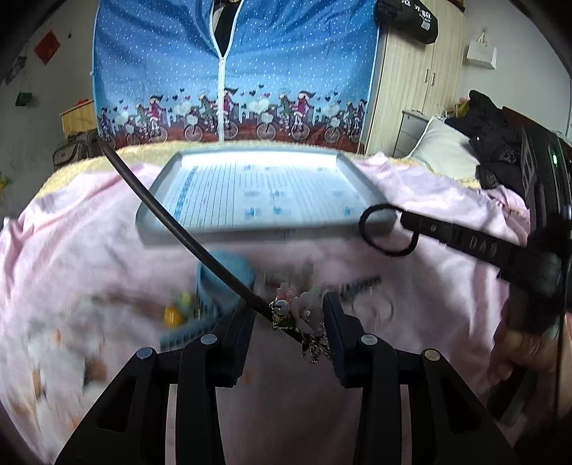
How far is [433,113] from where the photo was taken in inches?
40.70

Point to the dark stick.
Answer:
(186,236)

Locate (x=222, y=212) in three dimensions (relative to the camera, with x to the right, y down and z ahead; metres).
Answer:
(-0.091, -0.040, 0.298)

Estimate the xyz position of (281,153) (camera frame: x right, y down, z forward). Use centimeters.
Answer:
(-1.3, -18.4, 43.7)

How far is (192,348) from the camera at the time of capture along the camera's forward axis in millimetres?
68

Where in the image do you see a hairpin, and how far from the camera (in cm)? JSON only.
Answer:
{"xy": [303, 315], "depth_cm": 11.5}

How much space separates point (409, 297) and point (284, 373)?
0.160 meters

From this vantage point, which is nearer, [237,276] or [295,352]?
[295,352]

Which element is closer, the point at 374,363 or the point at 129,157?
the point at 374,363

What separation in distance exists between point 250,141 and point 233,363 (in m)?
1.106

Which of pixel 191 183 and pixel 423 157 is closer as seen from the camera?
pixel 191 183

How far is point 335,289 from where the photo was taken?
217 millimetres

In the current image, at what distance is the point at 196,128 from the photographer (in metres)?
0.921

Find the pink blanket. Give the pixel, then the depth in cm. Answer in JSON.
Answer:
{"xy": [410, 285], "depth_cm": 22.2}

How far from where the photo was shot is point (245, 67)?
2.484 feet

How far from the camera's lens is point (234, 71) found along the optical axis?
0.762 metres

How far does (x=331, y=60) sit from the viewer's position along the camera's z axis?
0.779 m

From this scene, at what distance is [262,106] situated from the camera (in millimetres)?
897

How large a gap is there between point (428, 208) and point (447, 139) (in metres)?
0.651

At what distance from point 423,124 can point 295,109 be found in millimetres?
710
